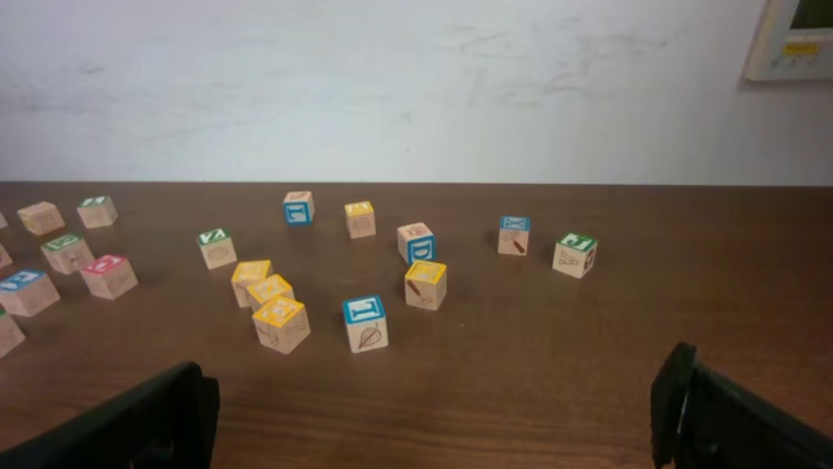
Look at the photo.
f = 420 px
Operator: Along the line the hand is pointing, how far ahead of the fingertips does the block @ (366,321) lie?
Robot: 19.5 cm.
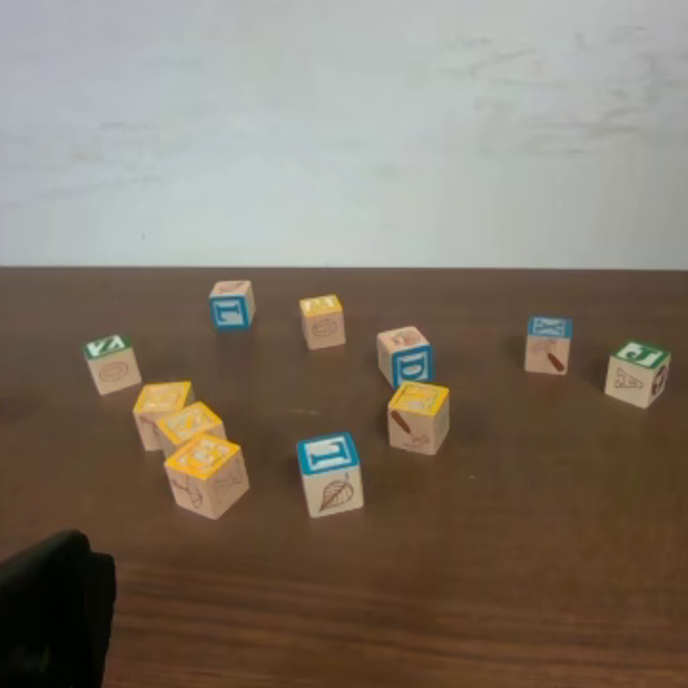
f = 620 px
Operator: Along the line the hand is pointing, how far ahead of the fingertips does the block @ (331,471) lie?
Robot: 19.6 cm.
